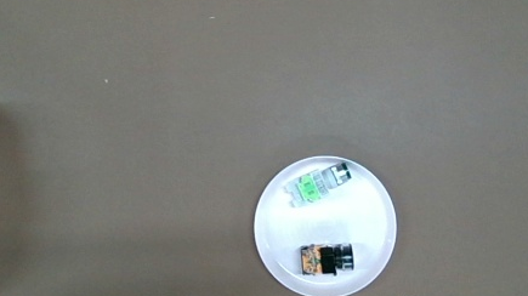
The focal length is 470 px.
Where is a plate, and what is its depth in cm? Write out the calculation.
Location: (355, 216)
Endpoints: (255, 227), (396, 227)
Size in the image = 396 − 255 = 141 px
Real size ≈ 18.3 cm
Distance = focal length × real size / size in the image = 470 × 18.3 / 141 = 61.0 cm
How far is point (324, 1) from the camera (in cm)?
64.1
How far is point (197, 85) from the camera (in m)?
0.635
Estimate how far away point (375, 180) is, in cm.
61.3
